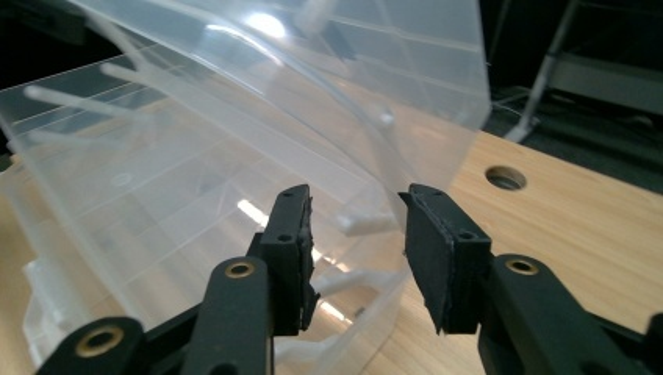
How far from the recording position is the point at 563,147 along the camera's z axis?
157.3 centimetres

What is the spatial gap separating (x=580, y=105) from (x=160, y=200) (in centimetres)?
218.1

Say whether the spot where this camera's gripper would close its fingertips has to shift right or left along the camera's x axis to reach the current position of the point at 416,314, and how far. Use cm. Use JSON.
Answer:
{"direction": "right", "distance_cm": 6.5}

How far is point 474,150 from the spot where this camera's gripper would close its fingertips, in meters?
0.411

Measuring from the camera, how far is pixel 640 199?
39.5 centimetres

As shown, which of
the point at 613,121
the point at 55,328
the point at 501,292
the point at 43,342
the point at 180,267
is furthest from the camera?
the point at 613,121

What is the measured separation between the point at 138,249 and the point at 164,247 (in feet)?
0.087

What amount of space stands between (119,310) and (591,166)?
1.775 metres

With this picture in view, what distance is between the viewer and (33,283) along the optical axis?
0.687 ft

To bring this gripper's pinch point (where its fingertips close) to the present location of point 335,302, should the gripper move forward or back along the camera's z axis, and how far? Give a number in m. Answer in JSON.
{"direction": "forward", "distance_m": 0.190}

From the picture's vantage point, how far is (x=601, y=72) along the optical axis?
135.9 cm

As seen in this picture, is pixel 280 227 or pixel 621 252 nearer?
pixel 280 227

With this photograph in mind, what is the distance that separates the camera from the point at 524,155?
464mm

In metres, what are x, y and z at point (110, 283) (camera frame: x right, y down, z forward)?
(-0.205, 0.089, 0.313)

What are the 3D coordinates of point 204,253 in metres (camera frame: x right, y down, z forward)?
(-0.120, 0.063, 0.320)

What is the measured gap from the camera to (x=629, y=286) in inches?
12.16

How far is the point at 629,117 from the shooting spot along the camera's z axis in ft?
5.691

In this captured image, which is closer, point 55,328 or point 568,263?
point 55,328

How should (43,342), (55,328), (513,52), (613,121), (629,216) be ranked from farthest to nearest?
(513,52) > (613,121) > (629,216) > (43,342) > (55,328)

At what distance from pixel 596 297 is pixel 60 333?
417 mm

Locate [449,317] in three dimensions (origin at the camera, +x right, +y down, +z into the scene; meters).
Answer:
(0.026, 0.029, 0.075)

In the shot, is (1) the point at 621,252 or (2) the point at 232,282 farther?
(1) the point at 621,252

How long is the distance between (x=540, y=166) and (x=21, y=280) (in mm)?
601

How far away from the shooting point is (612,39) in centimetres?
148.5

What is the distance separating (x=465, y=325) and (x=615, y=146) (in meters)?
1.991

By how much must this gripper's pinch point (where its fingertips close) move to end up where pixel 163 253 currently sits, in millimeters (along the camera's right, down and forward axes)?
(-169, 57, 211)

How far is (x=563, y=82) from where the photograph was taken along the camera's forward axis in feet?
4.822
